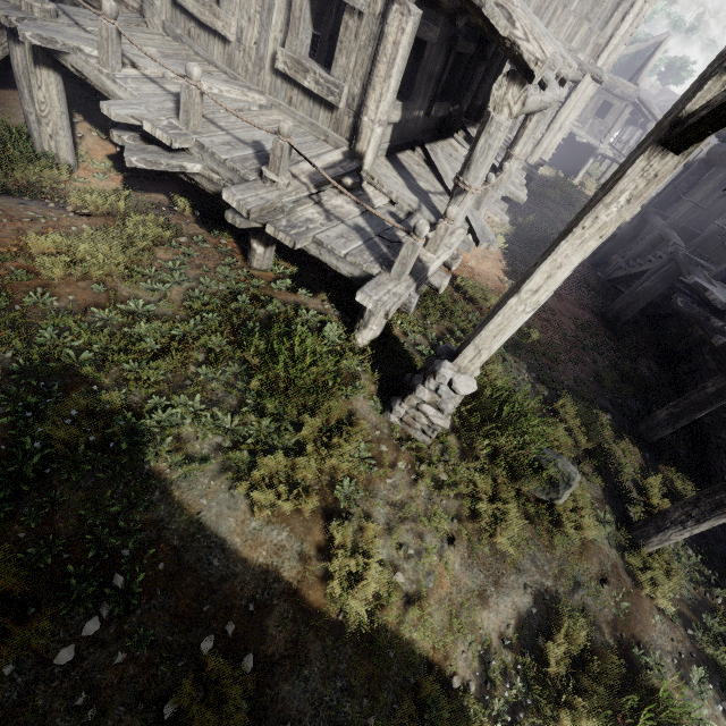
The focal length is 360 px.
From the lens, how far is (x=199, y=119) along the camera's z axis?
5.20 m

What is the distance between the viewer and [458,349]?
14.7ft

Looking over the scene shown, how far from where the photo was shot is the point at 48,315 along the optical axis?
4070mm

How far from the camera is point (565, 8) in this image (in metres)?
12.3

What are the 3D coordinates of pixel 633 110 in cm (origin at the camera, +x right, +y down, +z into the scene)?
(2076, -1937, 2786)

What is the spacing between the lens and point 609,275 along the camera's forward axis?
12375mm

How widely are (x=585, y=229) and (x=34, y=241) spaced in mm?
6133

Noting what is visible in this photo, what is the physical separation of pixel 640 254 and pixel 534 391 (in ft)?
27.8

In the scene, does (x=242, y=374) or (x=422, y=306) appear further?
(x=422, y=306)

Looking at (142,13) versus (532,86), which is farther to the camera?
(142,13)

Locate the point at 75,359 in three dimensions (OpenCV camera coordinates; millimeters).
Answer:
(-2947, -41, 3721)

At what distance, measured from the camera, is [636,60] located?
59250 millimetres

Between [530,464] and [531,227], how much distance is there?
37.2 ft

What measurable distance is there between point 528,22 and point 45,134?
8.06 m

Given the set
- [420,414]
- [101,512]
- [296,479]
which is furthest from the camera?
[420,414]

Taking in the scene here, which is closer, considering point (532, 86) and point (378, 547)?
point (378, 547)

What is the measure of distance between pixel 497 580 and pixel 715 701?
326cm

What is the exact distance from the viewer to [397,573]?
4039 mm

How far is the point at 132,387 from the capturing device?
3775 millimetres

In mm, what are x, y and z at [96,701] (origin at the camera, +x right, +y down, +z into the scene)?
(-1954, 2487, 2666)

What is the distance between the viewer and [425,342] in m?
6.46

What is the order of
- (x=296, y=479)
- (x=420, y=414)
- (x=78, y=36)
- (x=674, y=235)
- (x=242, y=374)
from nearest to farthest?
(x=296, y=479)
(x=242, y=374)
(x=420, y=414)
(x=78, y=36)
(x=674, y=235)

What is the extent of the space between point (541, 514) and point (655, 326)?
1060 centimetres
